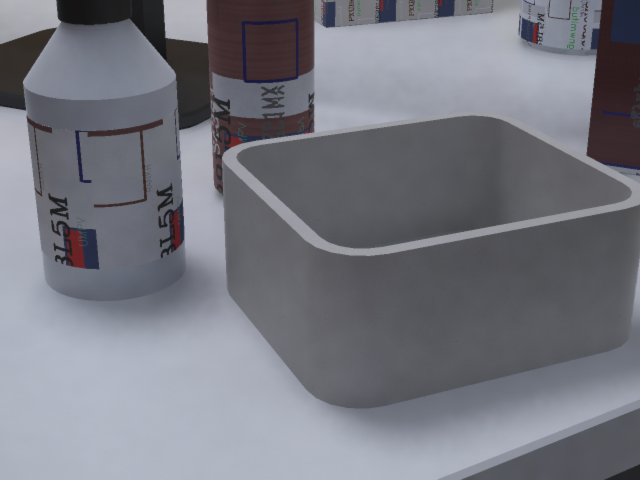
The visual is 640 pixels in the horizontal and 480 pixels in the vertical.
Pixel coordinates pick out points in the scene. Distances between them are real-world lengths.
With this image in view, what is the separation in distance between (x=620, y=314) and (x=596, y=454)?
0.061 metres

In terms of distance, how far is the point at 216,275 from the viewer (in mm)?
503

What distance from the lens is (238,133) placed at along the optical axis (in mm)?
560

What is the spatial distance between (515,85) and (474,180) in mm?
264

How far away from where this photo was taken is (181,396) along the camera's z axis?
411 mm

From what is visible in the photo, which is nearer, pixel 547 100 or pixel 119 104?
pixel 119 104

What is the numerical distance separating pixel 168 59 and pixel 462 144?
33.7 centimetres

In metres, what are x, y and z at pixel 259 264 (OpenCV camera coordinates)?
(-0.024, 0.010, 0.441)

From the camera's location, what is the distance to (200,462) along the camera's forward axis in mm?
374

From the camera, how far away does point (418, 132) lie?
0.512 m

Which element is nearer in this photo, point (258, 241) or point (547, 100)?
point (258, 241)

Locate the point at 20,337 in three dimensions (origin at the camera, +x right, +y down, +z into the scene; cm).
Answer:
(-12.0, 3.9, 45.2)

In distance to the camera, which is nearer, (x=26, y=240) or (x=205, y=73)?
(x=26, y=240)

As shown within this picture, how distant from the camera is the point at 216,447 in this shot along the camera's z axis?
38.2cm

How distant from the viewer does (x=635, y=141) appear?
0.610 m

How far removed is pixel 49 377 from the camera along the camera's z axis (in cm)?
42.3

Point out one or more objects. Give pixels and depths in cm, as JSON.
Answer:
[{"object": "bin", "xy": [434, 286], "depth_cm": 39.4}]

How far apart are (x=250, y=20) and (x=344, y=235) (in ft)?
0.369
